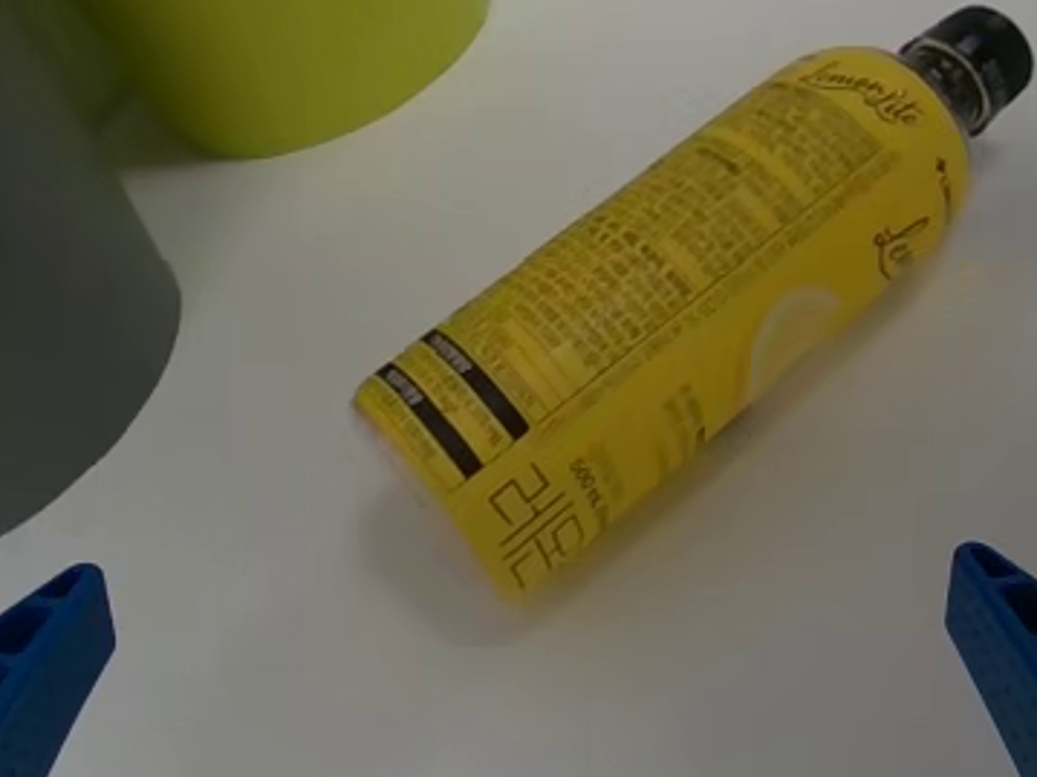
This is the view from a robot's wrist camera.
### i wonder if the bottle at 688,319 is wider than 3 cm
yes

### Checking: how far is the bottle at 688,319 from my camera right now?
10.2 in

